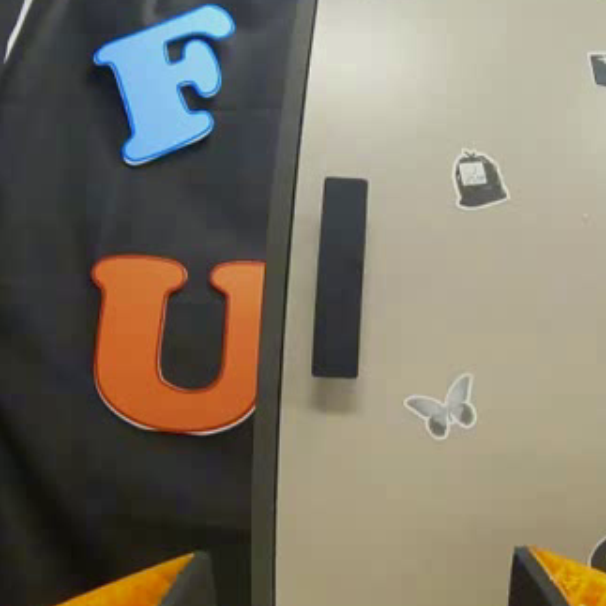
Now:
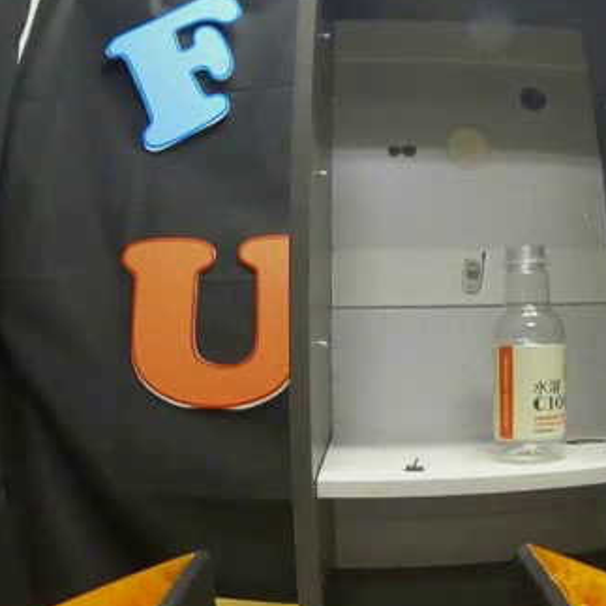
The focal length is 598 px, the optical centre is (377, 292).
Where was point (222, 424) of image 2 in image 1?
[182, 449]
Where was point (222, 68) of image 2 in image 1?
[209, 85]
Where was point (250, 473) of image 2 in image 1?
[207, 500]
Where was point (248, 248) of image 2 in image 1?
[221, 272]
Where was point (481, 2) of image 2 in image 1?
hidden
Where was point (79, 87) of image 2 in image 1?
[64, 92]
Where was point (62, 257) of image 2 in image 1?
[32, 267]
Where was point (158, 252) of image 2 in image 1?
[129, 269]
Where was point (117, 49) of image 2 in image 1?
[105, 57]
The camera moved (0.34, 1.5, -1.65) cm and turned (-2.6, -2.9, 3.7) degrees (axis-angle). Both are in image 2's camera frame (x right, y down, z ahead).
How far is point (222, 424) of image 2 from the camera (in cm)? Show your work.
In image 1: (182, 449)
Lens distortion: too large to triangulate
Depth: about 86.8 cm
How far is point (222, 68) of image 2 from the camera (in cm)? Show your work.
In image 1: (209, 85)
Lens distortion: too large to triangulate
Depth: about 98.9 cm
